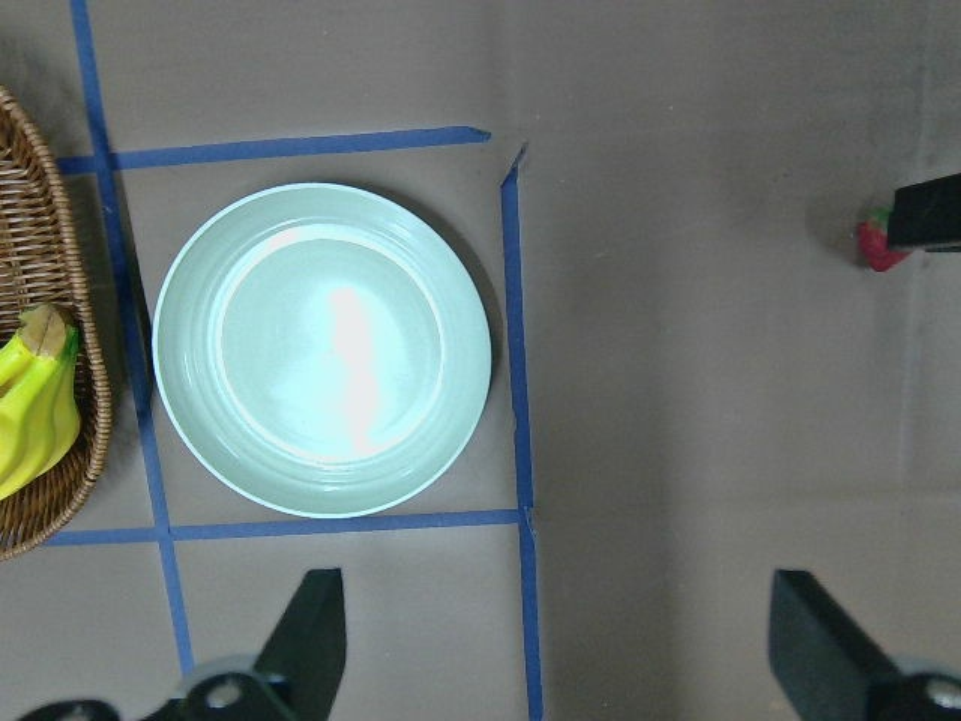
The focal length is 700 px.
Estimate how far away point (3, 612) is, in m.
0.47
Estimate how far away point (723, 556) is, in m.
0.46
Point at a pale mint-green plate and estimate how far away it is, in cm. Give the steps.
Pixel: (322, 338)
Edges: (153, 349), (490, 349)
Apparent span = 490 - 153 = 337 px
Physical span ~ 19.4 cm
Depth = focal length * physical span / apparent span = 700 * 19.4 / 337 = 40.3 cm
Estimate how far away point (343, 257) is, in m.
0.41
